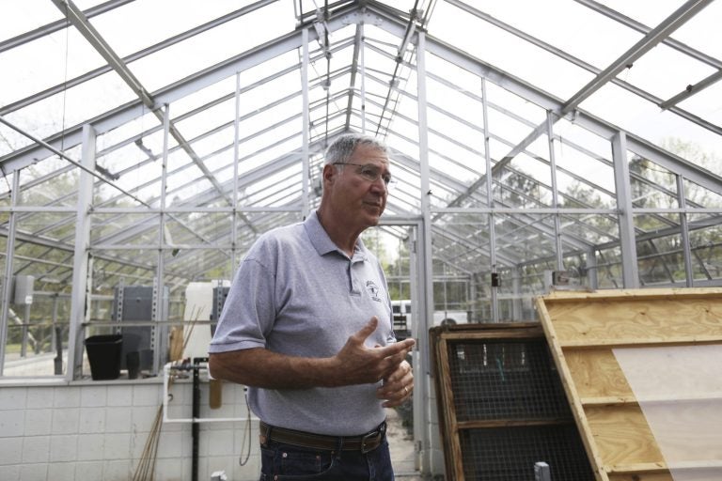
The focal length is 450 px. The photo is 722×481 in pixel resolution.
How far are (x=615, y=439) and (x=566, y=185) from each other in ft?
11.7

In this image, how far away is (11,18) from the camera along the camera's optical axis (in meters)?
3.21

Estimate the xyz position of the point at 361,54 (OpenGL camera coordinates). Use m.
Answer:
(0.01, 2.30, -5.53)

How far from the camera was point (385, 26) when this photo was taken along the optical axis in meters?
5.37

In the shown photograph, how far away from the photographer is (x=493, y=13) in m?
4.62

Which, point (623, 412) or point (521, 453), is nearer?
point (623, 412)

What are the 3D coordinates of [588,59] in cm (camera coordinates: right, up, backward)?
(231, 183, -452)

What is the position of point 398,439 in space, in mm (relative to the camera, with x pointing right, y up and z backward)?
(467, -2503, -5629)

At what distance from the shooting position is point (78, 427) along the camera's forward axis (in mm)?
4207

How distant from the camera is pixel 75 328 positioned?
4426 millimetres

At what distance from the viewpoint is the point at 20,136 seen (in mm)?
4156

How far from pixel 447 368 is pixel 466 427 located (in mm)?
428

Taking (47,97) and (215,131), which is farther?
(215,131)

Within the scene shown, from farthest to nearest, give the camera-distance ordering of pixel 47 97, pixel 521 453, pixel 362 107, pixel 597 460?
pixel 362 107 > pixel 47 97 > pixel 521 453 > pixel 597 460

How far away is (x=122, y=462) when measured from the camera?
419cm

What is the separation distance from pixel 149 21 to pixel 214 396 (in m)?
3.49

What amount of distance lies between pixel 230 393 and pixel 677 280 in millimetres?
5110

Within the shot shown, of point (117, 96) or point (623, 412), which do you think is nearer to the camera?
point (623, 412)

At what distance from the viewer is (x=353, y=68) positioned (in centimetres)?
638

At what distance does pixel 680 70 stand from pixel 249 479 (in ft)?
18.3

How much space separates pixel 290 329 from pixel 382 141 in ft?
2.05

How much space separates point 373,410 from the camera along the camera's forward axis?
1158 millimetres

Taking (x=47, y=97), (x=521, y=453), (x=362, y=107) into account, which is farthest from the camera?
(x=362, y=107)
